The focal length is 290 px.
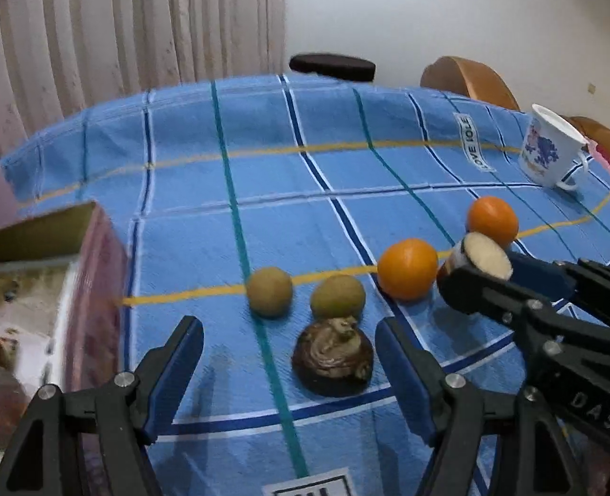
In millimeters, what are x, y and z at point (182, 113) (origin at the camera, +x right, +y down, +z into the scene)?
(-126, -140, 261)

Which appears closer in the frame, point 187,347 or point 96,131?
point 187,347

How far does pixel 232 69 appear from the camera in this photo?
1571mm

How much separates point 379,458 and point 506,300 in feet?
0.288

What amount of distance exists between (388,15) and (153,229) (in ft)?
8.316

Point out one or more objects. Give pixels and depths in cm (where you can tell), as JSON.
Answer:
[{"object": "dark brown fruit", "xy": [332, 359], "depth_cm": 11.5}, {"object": "white mug", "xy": [550, 150]}, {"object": "blue checked tablecloth", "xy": [200, 184], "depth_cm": 23.9}, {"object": "open tin box", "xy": [34, 250]}]

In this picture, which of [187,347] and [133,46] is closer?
[187,347]

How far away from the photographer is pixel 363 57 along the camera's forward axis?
2028 millimetres

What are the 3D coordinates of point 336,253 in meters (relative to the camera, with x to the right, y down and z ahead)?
(0.021, 0.003, 0.191)

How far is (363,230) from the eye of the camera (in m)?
0.208

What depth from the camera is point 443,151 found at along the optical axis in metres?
0.312

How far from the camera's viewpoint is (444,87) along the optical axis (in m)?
1.274

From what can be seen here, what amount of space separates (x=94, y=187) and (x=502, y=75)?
113.35 inches

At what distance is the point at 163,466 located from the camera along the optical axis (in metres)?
0.091

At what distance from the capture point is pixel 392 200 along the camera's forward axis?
23.8cm

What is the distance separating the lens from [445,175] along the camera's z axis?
11.01 inches

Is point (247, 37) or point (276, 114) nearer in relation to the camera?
point (276, 114)

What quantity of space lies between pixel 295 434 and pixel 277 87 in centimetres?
31.0
